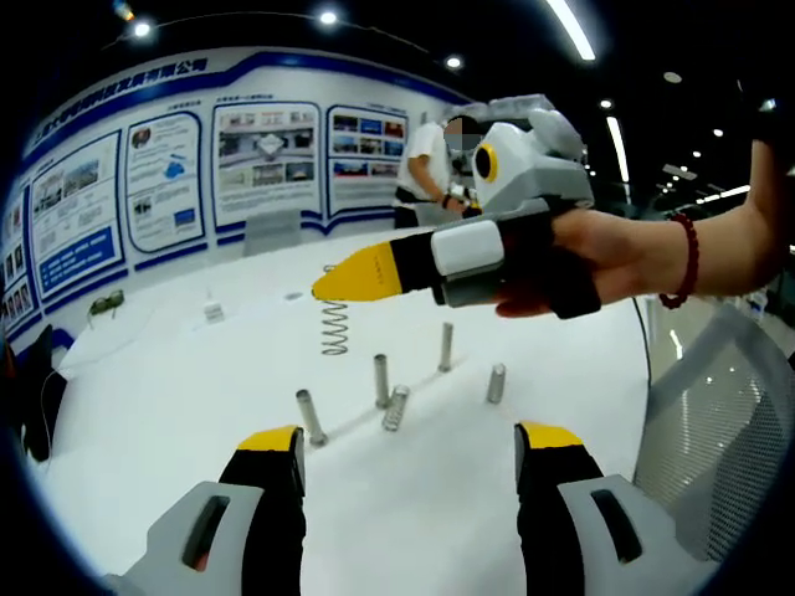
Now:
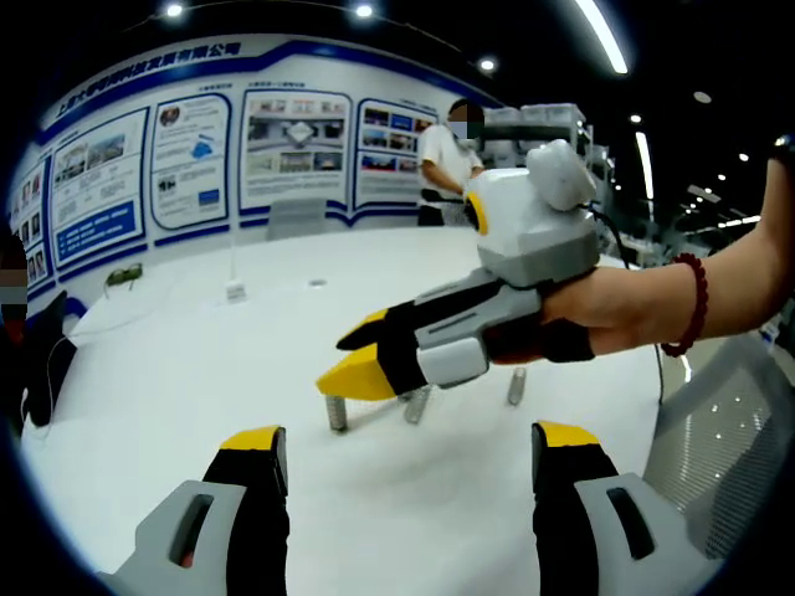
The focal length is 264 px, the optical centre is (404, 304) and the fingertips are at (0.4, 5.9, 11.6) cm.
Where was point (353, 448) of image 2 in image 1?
[336, 458]
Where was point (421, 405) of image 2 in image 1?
[399, 412]
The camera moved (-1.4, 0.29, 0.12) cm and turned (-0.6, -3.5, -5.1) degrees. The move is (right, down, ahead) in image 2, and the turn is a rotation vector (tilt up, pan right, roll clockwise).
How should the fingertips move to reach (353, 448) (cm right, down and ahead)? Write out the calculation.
Same point in image 1: (336, 458)
Lens distortion: too large to triangulate
Estimated depth: about 19.1 cm
Right of the camera: about -4.2 cm
Down from the camera: about 11.9 cm
From the fingertips = (right, down, depth) - fingertips = (-4.2, 11.9, 19.1) - (0.4, 5.9, 11.6) = (-4.6, 6.0, 7.5) cm
Between the fingers? no
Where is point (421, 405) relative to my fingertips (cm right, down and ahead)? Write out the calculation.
Same point in image 1: (399, 412)
Lens distortion: too large to triangulate
Estimated depth: about 23.7 cm
Right of the camera: about 1.6 cm
Down from the camera: about 9.6 cm
From the fingertips = (right, down, depth) - fingertips = (1.6, 9.6, 23.7) - (0.4, 5.9, 11.6) = (1.2, 3.7, 12.1) cm
Between the fingers? no
